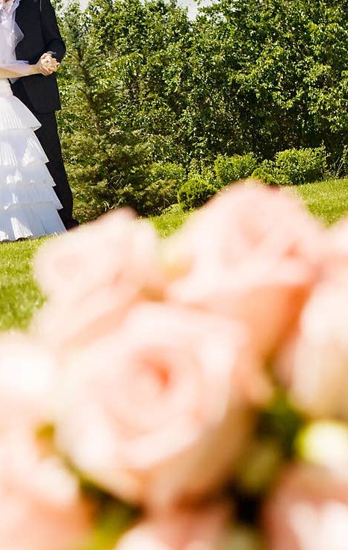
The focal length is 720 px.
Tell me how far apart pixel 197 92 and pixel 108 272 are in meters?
41.9

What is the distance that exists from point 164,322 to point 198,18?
4617cm

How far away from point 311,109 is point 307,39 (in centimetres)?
509

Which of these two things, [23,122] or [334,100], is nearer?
[23,122]

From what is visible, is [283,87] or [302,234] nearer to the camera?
[302,234]

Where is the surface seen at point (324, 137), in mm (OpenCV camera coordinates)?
(8879, -8117, 43900)

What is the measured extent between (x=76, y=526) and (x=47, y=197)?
34.6 ft

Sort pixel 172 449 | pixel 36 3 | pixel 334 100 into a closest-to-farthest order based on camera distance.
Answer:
pixel 172 449, pixel 36 3, pixel 334 100

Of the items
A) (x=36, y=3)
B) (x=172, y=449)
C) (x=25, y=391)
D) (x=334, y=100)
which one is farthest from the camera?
(x=334, y=100)

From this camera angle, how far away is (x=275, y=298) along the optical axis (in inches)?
50.5

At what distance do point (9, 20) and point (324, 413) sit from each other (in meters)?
11.0

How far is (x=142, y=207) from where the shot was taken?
23.5 meters

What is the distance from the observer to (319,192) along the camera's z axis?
13.4 metres

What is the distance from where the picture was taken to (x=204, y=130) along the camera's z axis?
42917 millimetres

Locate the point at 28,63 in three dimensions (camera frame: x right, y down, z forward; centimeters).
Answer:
(-228, -331, 1128)

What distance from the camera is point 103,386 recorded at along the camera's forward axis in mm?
1115

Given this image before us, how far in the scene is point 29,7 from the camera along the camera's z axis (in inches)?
438

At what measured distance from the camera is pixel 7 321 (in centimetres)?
424

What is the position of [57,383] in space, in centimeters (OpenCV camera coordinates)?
(-21, 20, 129)

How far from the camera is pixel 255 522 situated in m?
1.21

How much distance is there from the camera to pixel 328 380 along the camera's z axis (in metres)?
1.17

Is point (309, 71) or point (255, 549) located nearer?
point (255, 549)

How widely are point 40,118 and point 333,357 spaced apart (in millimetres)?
11150
